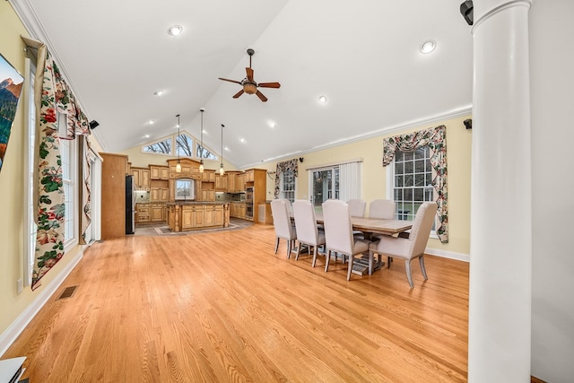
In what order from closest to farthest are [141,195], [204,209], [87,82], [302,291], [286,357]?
[286,357], [302,291], [87,82], [204,209], [141,195]

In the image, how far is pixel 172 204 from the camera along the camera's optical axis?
6.32 m

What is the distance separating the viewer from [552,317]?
1171 millimetres

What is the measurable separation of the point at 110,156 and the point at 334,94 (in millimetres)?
5477

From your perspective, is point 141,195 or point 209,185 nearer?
point 141,195

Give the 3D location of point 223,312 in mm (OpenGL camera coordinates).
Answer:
(-579, -1109, -1928)

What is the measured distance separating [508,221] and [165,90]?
514 centimetres

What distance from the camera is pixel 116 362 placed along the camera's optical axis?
134cm

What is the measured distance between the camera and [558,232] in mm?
1148

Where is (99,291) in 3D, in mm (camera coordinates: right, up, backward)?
(-2082, -1113, -2332)

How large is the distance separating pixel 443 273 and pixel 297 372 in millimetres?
2725

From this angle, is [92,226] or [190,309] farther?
[92,226]

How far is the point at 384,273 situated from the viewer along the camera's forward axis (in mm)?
2959

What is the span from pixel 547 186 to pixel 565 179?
7cm

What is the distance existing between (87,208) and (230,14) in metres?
3.39

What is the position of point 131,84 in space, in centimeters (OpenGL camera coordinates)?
(-253, 174, -343)

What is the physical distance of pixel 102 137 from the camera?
204 inches

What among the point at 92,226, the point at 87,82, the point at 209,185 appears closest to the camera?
the point at 87,82

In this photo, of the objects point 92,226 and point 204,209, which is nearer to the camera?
point 92,226

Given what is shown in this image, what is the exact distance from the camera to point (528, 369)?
2.97 feet

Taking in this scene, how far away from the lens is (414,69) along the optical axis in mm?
3186

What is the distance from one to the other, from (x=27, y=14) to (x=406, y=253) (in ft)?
13.5

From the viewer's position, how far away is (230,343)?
1526 mm
